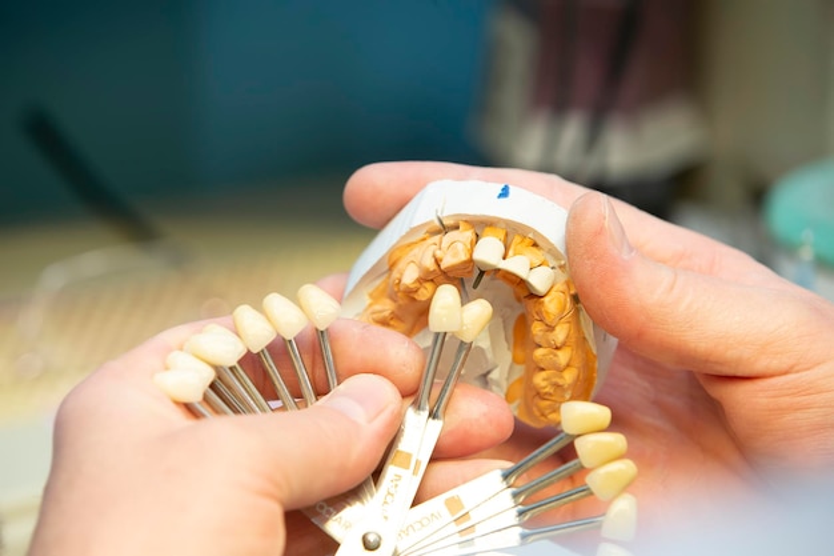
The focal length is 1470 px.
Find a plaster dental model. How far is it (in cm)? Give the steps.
Location: (500, 274)
Edges: (399, 215), (598, 383)
Size in pixels = sqrt((598 - 399)^2 + (383 - 215)^2) = 260 px
Real size: about 6.6 cm
Distance = focal length * real size / size in pixels = 1470 * 6.6 / 260 = 37.3 cm
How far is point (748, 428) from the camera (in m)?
0.382
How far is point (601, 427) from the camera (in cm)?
33.6
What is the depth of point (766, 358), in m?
0.369
